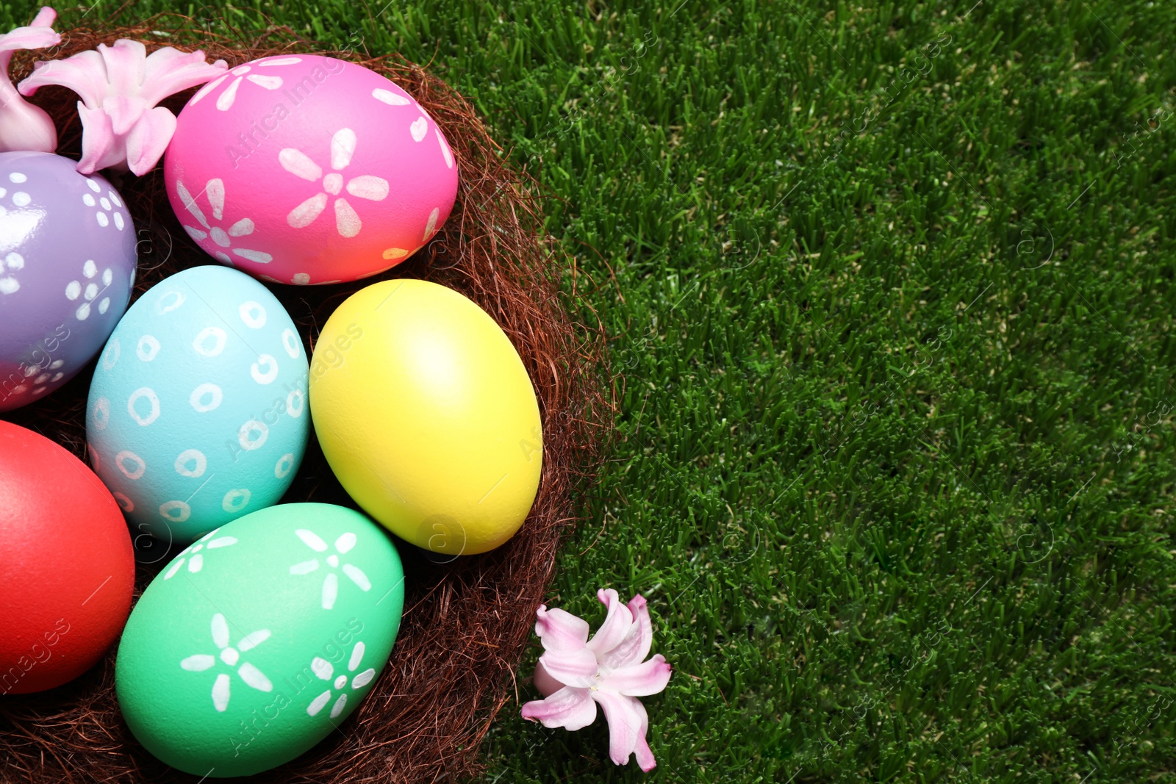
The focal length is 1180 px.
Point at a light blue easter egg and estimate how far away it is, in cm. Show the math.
Pixel: (199, 403)
Opposite edges: (166, 540), (229, 270)
Apparent size = sqrt((229 - 166)^2 + (540 - 270)^2) = 277 px
Actual size: about 5.4 cm
Distance from the camera = focal length * actual size / apparent size = 1180 * 5.4 / 277 = 23.0 cm
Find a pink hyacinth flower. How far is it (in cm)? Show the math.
Pixel: (125, 100)
Opposite edges: (23, 93), (223, 72)
Apparent size = sqrt((223 - 23)^2 + (93 - 72)^2) = 201 px
Actual size: about 4.0 cm
Distance from the camera = focal length * actual size / apparent size = 1180 * 4.0 / 201 = 23.5 cm
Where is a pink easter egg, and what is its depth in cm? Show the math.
Pixel: (309, 170)
Opposite edges: (166, 158), (456, 186)
Apparent size = sqrt((456 - 166)^2 + (186 - 158)^2) = 291 px
Actual size: about 5.8 cm
Distance from the camera = focal length * actual size / apparent size = 1180 * 5.8 / 291 = 23.5 cm
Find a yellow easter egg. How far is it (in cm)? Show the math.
Pixel: (427, 415)
Opposite edges: (364, 290), (495, 547)
Apparent size = sqrt((495 - 364)^2 + (547 - 290)^2) = 288 px
Actual size: about 5.6 cm
Distance from the camera = focal length * actual size / apparent size = 1180 * 5.6 / 288 = 22.9 cm
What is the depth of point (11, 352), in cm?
22.4
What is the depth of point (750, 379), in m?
0.29
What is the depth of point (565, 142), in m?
0.29
